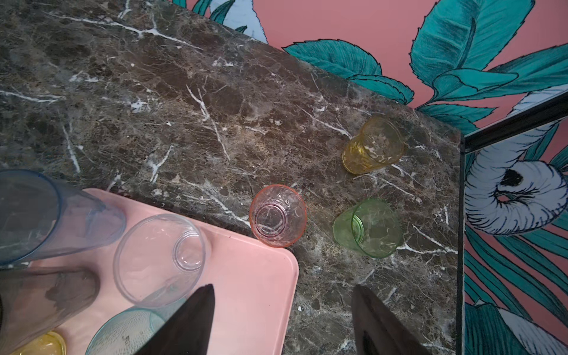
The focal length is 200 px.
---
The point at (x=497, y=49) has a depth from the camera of 360 millimeters.
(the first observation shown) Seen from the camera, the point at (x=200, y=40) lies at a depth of 427 millimeters.
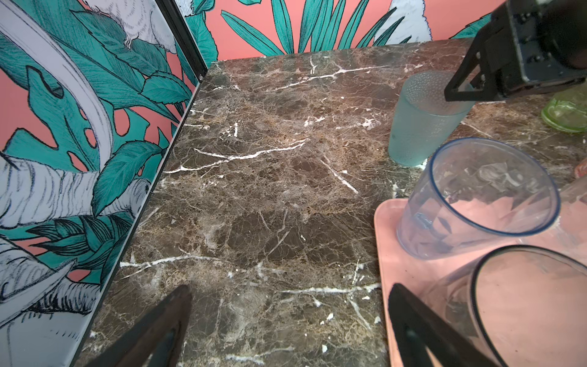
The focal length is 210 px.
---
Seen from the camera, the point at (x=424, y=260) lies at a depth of 263 millimeters.
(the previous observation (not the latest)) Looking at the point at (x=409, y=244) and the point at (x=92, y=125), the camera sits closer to the point at (x=92, y=125).
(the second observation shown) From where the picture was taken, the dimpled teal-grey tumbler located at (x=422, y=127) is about 257 millimeters away.
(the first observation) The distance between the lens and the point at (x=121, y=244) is 194 millimeters.
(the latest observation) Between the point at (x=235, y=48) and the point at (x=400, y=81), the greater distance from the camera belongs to the point at (x=235, y=48).
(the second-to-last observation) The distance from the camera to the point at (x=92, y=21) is 391 millimeters.
